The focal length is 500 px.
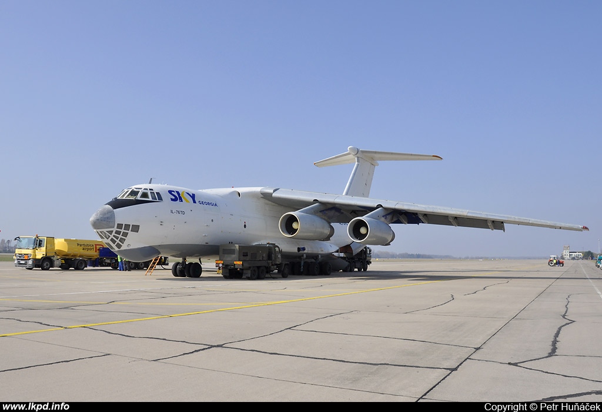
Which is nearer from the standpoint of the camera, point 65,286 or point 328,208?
point 65,286

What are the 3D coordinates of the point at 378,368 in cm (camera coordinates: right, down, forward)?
(74, 155, 478)

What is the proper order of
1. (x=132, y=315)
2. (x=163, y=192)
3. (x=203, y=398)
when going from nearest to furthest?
(x=203, y=398), (x=132, y=315), (x=163, y=192)

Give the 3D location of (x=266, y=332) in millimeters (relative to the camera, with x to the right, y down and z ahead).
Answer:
(-465, 1683, 6672)

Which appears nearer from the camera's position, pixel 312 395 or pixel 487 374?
pixel 312 395

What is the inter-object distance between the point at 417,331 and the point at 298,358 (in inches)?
96.9

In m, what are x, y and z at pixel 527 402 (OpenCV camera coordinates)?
(1.70, 1.48, 3.78)

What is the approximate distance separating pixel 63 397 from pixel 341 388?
2.14m

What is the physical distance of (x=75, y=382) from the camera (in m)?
4.09

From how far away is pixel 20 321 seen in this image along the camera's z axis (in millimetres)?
7406

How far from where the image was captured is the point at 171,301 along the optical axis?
10516 mm

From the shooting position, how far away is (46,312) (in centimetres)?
849

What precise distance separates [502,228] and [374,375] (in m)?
19.0

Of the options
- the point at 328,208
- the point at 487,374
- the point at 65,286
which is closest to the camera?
the point at 487,374

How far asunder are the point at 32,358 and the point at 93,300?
5.99 m

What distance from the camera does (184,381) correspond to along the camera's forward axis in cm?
420

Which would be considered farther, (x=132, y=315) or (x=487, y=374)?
(x=132, y=315)

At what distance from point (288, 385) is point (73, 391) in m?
1.68

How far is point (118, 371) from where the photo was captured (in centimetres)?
448

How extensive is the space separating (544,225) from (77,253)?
25.0 meters

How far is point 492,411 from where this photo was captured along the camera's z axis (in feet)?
11.8

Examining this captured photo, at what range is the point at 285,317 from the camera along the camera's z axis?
8.21 meters

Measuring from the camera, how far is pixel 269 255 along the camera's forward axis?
20734 millimetres
